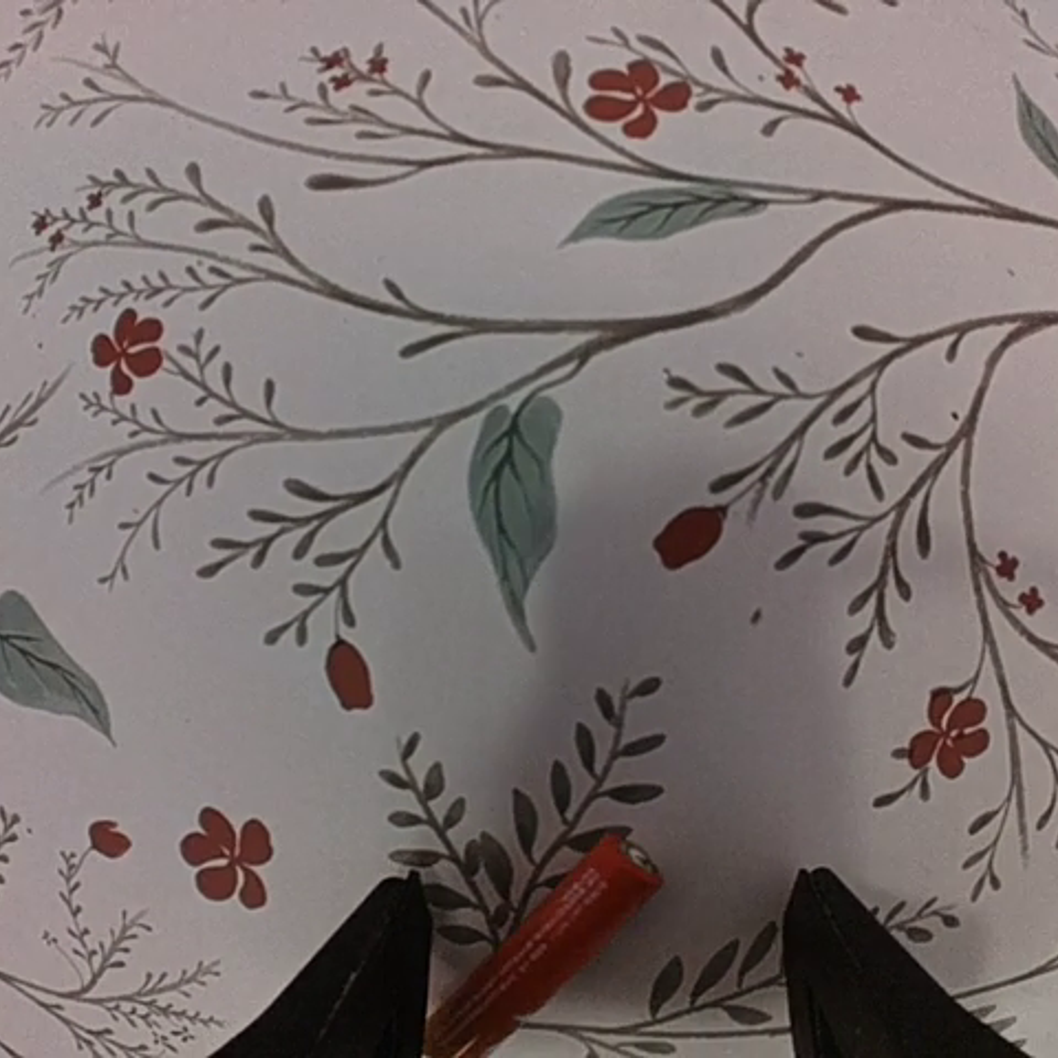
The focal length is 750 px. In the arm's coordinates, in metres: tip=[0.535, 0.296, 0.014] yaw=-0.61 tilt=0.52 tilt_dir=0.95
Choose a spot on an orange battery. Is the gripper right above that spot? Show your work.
Orange battery: pixel (613, 882)
Going straight down, the gripper lands at: (602, 913)
Error right in the image ~ 0.002 m
Error up in the image ~ 0.005 m
Image right, in the arm's axes = (cos(yaw), sin(yaw)) = (cos(-0.61), sin(-0.61)) = (0.820, -0.573)
Image up, in the arm's axes = (-sin(yaw), cos(yaw)) = (0.573, 0.820)
Move = error right * image right + error up * image up = 0.002 * (0.820, -0.573) + 0.005 * (0.573, 0.820) = (0.005, 0.003) m
Goal = tip + move = (0.535, 0.296) + (0.005, 0.003) = (0.540, 0.299) m
Distance to move = sqrt(0.005**2 + 0.003**2) = 0.006 m
Lined up (within 0.02 m)? 0.006 < 0.02, so yes
